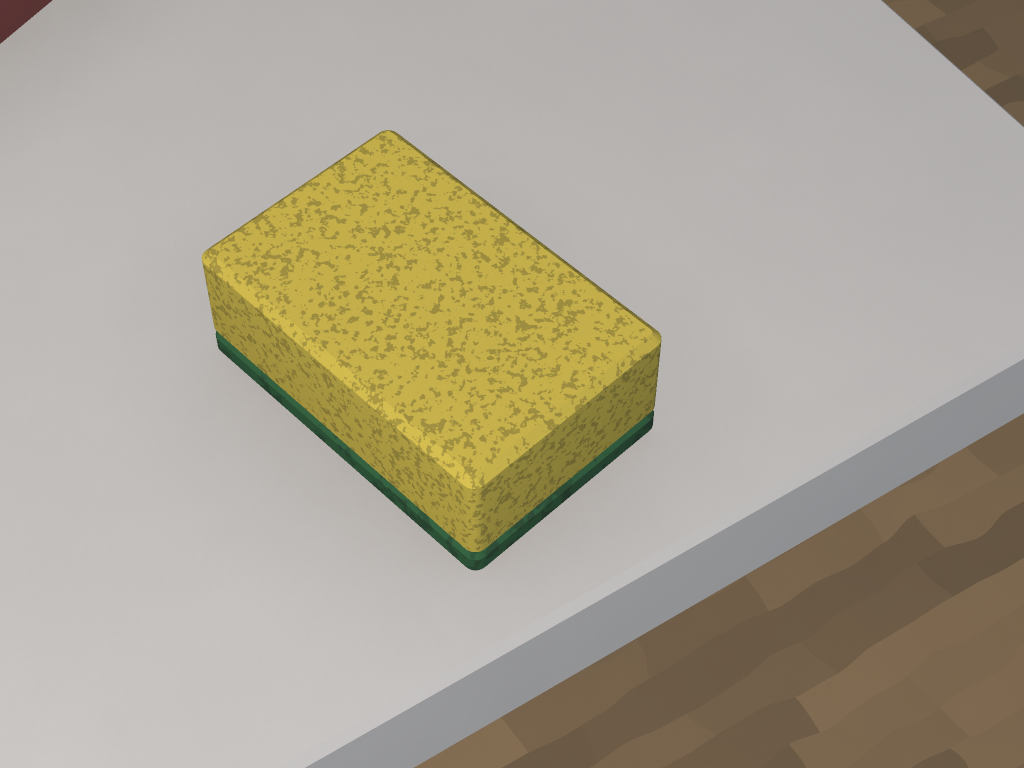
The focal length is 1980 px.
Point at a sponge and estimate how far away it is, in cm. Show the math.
Location: (433, 345)
Edge pixels: (279, 200), (593, 476)
Apparent span = √((593 - 279)² + (476 - 200)²) = 418 px
Real span ≈ 9.0 cm
Distance from the camera = focal length · real span / apparent span = 1980 · 9.0 / 418 = 42.6 cm
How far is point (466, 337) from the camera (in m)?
0.41
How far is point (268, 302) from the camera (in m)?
0.41
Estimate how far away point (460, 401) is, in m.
0.40
